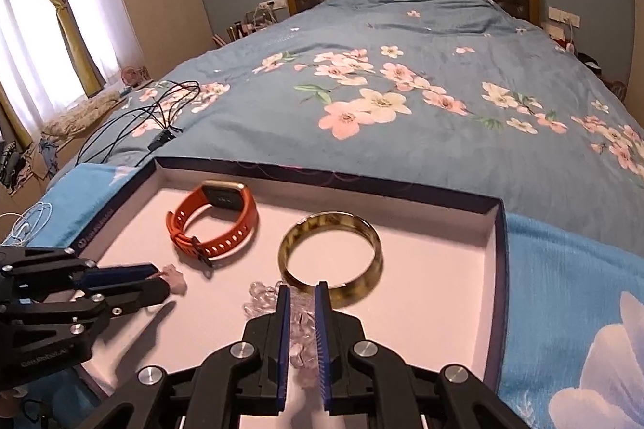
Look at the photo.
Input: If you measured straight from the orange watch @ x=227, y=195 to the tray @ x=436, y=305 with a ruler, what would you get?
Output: As the crow flies, the orange watch @ x=227, y=195 to the tray @ x=436, y=305 is 15.8 centimetres.
